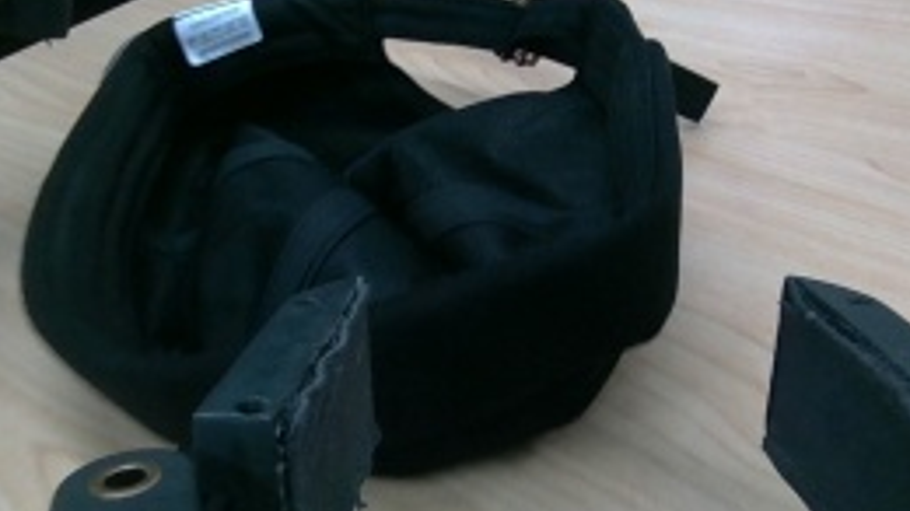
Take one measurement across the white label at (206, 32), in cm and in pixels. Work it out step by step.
Physical span ~ 2.8 cm
Edge pixels: (179, 42), (252, 18)
Apparent span = sqrt((252 - 179)**2 + (42 - 18)**2) = 77 px
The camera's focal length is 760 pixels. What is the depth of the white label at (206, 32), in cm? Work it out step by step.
Depth = focal length * physical span / apparent span = 760 * 2.8 / 77 = 27.6 cm
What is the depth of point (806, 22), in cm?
35.1
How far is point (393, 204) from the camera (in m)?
0.22
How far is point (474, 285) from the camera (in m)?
0.15
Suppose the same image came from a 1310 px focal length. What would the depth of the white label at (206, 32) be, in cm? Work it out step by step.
Depth = focal length * physical span / apparent span = 1310 * 2.8 / 77 = 47.6 cm
